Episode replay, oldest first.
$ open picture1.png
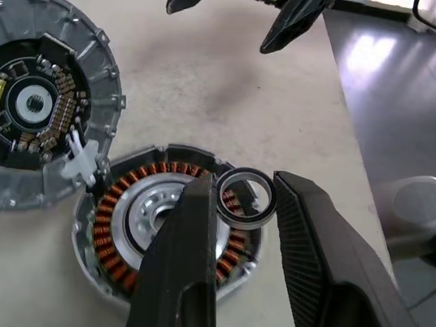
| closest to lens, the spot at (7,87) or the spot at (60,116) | the spot at (7,87) |
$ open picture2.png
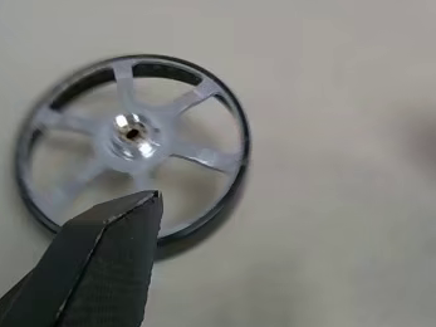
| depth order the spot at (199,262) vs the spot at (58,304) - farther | the spot at (199,262) |
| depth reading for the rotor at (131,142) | 18 cm |
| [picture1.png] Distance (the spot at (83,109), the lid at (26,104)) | 3 cm |
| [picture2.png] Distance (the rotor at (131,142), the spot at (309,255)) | 8 cm |
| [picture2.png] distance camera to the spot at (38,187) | 19 cm |
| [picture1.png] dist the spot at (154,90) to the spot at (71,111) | 11 cm |
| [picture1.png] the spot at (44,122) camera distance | 14 cm |
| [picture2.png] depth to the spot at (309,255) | 20 cm |
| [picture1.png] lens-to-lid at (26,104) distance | 13 cm |
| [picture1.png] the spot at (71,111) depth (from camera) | 15 cm |
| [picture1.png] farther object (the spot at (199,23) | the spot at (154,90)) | the spot at (199,23) |
